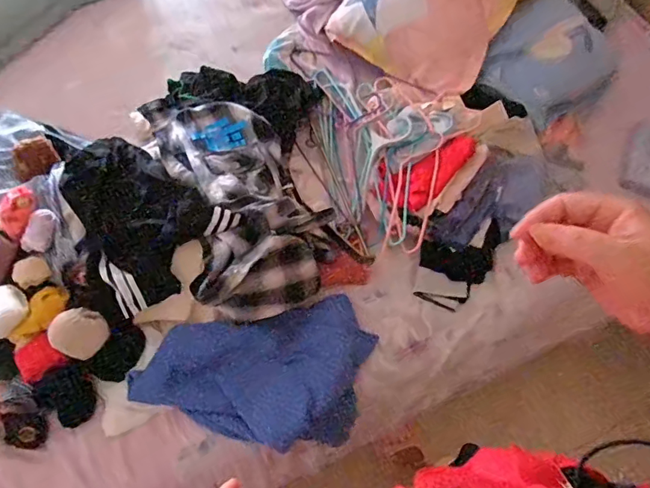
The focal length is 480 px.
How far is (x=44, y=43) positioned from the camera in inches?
48.21

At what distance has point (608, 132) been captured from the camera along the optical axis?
113.9 centimetres

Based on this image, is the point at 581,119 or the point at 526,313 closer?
the point at 526,313

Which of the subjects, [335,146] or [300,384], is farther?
[335,146]

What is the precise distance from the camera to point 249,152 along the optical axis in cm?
97.8

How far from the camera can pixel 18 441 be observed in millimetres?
810

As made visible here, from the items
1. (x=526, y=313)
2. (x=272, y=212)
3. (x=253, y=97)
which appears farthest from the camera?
(x=253, y=97)

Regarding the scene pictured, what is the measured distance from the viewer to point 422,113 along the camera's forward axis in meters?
1.052

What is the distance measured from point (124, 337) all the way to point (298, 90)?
0.711 metres

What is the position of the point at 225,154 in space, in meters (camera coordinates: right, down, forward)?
(-0.200, -0.180, 0.957)

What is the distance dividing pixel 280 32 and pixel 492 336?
37.04 inches

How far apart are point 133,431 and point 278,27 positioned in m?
1.050

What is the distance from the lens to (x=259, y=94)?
1.096 metres

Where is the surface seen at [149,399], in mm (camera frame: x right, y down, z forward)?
(-315, 278, 854)

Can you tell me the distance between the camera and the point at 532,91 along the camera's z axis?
1108 millimetres

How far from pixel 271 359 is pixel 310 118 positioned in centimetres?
58.7

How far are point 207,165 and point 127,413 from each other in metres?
0.478

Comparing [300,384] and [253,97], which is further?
[253,97]

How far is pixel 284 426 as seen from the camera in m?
0.884

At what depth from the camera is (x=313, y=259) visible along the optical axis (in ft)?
2.993

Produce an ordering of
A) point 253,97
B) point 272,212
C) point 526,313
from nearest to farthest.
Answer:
point 272,212 < point 526,313 < point 253,97

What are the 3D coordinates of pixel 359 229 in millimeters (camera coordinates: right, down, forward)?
(72, -30, 1004)

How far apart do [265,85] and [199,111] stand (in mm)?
183
